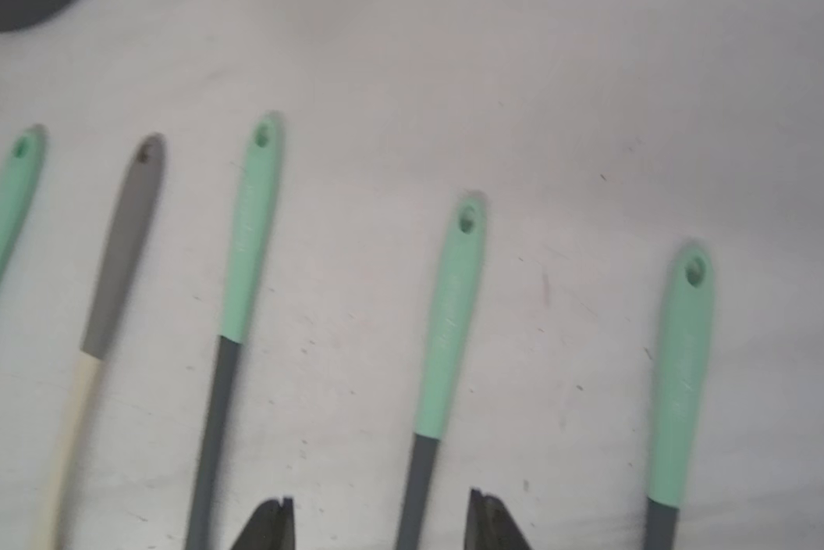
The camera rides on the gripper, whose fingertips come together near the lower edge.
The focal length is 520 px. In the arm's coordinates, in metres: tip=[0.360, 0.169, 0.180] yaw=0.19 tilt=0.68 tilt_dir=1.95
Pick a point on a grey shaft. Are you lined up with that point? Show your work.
Grey shaft: at (145, 171)
Spot straight below the gripper: (428, 413)
Error right in the picture ~ -0.159 m
Error up in the picture ~ 0.118 m
Picture right, in the arm's axes = (cos(yaw), sin(yaw)) = (cos(0.19), sin(0.19)) = (0.982, 0.189)
Picture up, in the arm's axes = (-sin(yaw), cos(yaw)) = (-0.189, 0.982)
Move = error right * picture right + error up * picture up = -0.159 * (0.982, 0.189) + 0.118 * (-0.189, 0.982) = (-0.178, 0.086) m
New position = tip + move = (0.360, 0.169) + (-0.178, 0.086) = (0.182, 0.255) m
Distance to move = sqrt((-0.178)**2 + 0.086**2) = 0.198 m
Lined up (within 0.02 m)? 0.198 >= 0.02, so no
